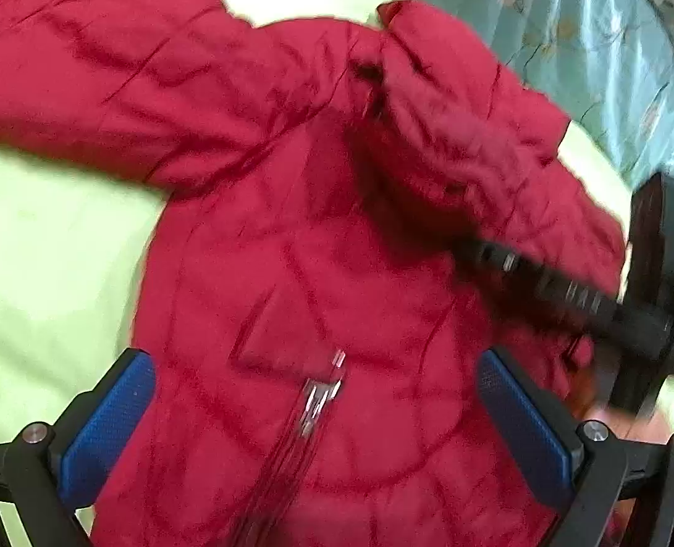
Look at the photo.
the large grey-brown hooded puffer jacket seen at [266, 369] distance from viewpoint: Not visible
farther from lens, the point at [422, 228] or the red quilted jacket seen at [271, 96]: The point at [422, 228]
